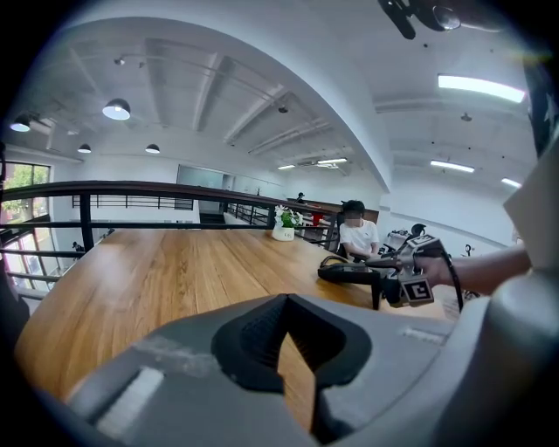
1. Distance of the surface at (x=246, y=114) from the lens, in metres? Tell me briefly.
Approximately 3.27 m.
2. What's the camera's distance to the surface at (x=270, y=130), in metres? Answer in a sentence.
That's 3.94 m.
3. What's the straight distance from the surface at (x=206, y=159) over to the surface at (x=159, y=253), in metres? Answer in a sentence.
I'd say 6.05 m.
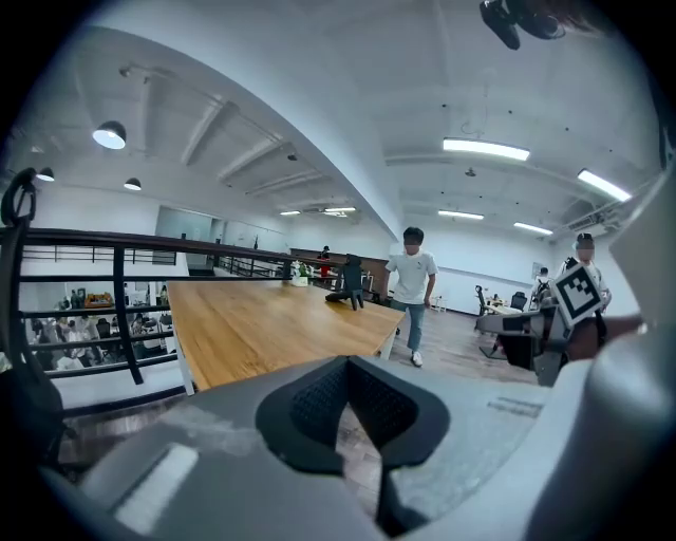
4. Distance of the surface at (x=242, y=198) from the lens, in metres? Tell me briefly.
Approximately 5.57 m.
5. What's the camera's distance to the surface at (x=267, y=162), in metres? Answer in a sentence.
That's 3.69 m.
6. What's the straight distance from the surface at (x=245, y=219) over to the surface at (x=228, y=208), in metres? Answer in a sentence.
I'd say 0.79 m.
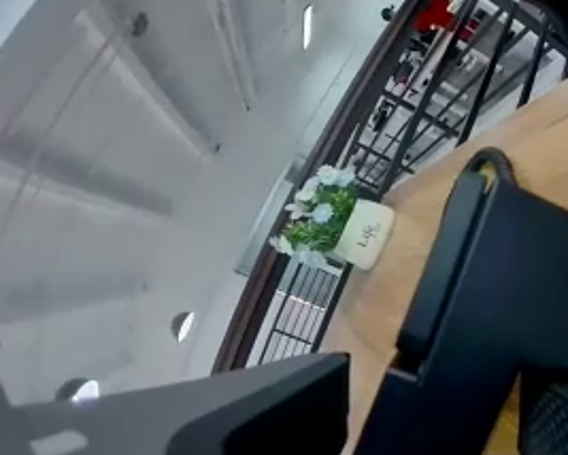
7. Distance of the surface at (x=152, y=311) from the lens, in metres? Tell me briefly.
Approximately 6.21 m.
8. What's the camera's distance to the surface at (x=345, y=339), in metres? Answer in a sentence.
That's 0.55 m.
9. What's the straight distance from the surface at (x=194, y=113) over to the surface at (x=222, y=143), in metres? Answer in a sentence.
I'd say 1.08 m.
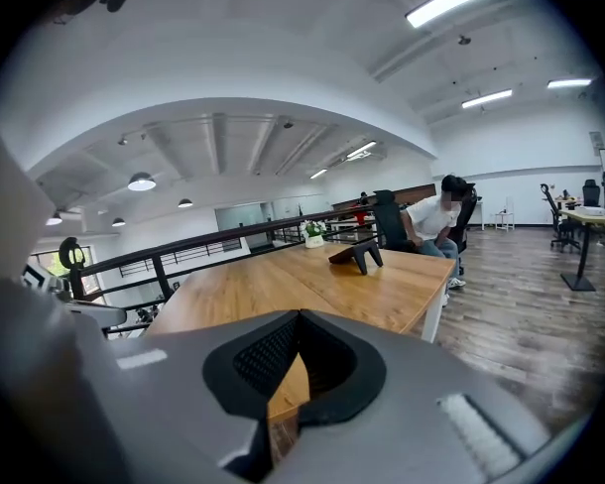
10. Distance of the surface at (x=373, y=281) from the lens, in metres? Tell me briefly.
Approximately 0.44 m.
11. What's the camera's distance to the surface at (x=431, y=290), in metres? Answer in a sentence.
That's 0.31 m.
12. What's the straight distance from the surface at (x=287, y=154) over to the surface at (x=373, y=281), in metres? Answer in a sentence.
I'd say 5.67 m.
